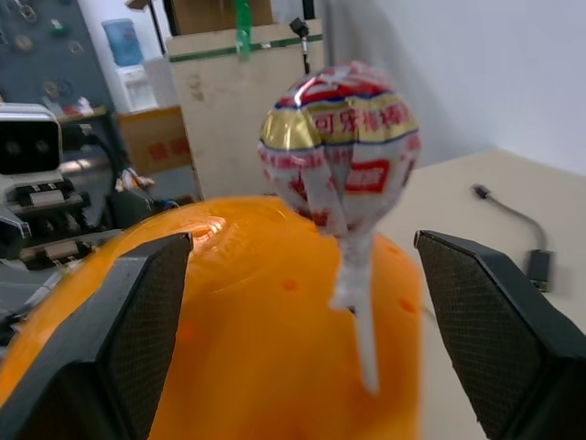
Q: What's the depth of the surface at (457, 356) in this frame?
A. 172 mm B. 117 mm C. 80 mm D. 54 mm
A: C
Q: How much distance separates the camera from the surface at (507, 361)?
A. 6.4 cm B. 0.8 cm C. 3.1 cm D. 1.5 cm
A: A
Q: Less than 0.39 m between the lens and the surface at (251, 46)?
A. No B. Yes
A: A
